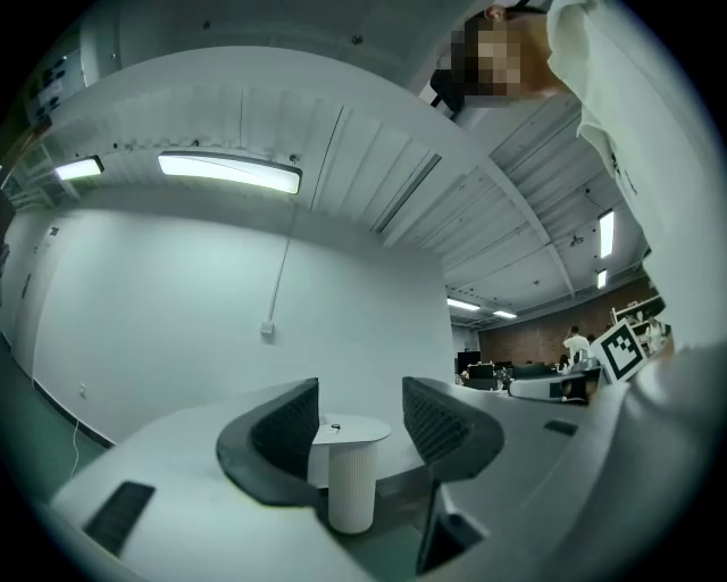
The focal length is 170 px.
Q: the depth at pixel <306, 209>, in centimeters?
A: around 171.9 centimeters
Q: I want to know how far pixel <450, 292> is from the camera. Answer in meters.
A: around 3.435 meters
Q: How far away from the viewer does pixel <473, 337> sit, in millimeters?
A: around 5261 millimeters
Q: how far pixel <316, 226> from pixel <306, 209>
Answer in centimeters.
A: around 25.6 centimeters
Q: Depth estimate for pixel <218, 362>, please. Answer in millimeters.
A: around 965 millimeters
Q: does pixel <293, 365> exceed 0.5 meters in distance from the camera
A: yep
